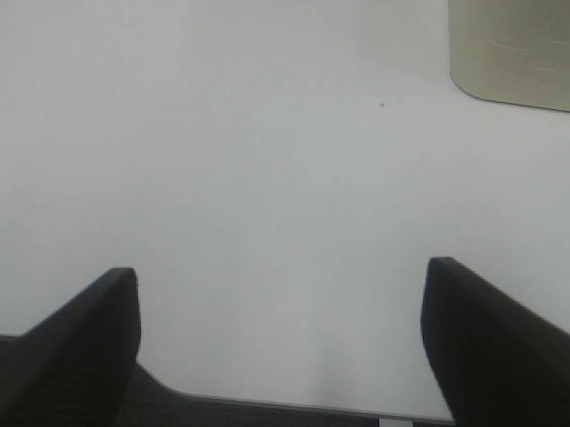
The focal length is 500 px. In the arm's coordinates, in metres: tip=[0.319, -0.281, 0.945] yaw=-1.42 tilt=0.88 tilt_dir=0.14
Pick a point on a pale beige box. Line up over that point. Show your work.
Pale beige box: pixel (524, 24)
Going straight down, the gripper lands at: (262, 393)
Error right in the image: about 0.187 m
Error up in the image: about 0.239 m
Image right, in the arm's axes = (cos(yaw), sin(yaw)) = (cos(-1.42), sin(-1.42)) = (0.150, -0.989)
Image up, in the arm's axes = (-sin(yaw), cos(yaw)) = (0.989, 0.150)
Move = error right * image right + error up * image up = 0.187 * (0.150, -0.989) + 0.239 * (0.989, 0.150) = (0.264, -0.149) m
Goal = tip + move = (0.319, -0.281) + (0.264, -0.149) = (0.583, -0.430) m
Distance to move = sqrt(0.264^2 + (-0.149)^2) = 0.303 m
Lined up before moving (within 0.02 m)? 0.303 >= 0.02, so no
